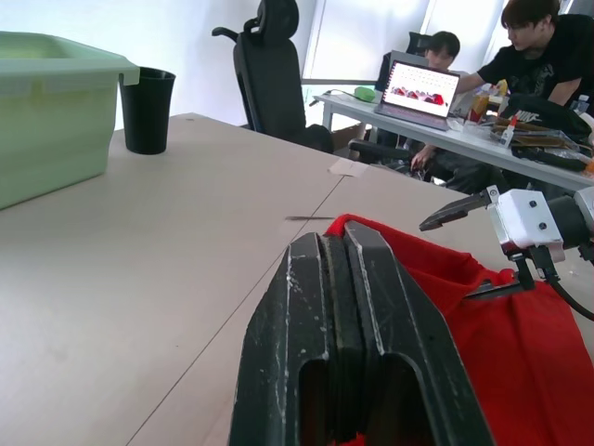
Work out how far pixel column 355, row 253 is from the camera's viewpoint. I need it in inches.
3.0
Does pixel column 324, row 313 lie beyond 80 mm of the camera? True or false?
false
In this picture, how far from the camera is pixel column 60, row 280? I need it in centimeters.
29.5
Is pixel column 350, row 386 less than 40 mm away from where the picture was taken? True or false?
false
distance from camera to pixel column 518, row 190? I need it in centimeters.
30.2
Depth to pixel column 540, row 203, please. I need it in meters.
0.296
